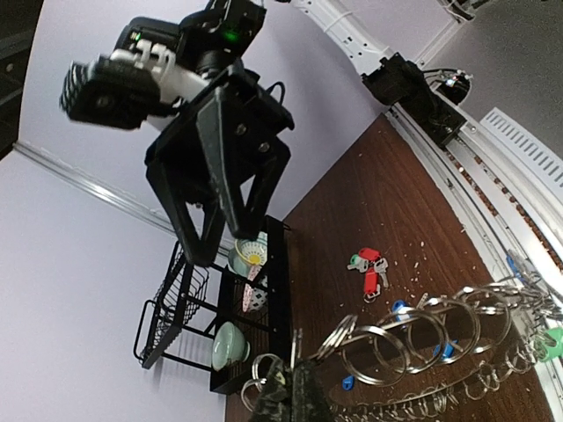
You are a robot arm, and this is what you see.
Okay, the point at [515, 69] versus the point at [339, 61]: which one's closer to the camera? The point at [515, 69] is the nearer one.
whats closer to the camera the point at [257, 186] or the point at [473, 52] The point at [257, 186], by the look of it.
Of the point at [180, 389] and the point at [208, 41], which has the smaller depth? The point at [208, 41] is nearer the lens.
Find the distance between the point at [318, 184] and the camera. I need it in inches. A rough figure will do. Its depth is about 31 inches.
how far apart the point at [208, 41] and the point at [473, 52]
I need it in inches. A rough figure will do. Straight line: 20 inches.
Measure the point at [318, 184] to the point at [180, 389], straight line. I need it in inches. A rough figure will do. Close to 26 inches.
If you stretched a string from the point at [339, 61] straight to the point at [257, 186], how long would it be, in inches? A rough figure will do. The distance is about 22 inches.
